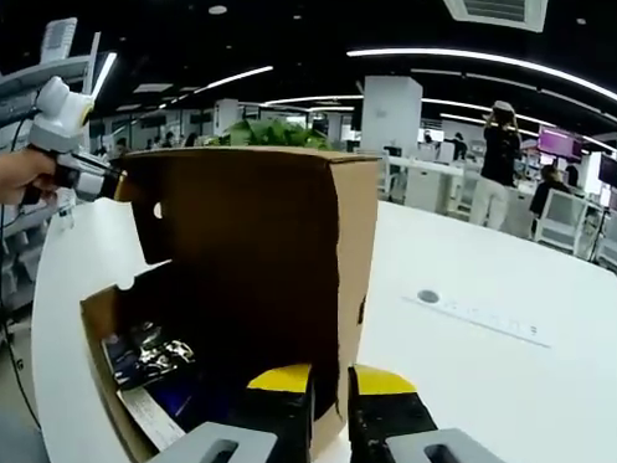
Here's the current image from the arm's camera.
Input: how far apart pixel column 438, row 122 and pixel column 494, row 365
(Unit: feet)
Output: 21.6
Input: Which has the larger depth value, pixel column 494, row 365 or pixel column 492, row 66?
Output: pixel column 492, row 66
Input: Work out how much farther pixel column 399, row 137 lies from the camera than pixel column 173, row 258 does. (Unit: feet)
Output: 15.2
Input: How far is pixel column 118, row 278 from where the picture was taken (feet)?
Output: 1.5
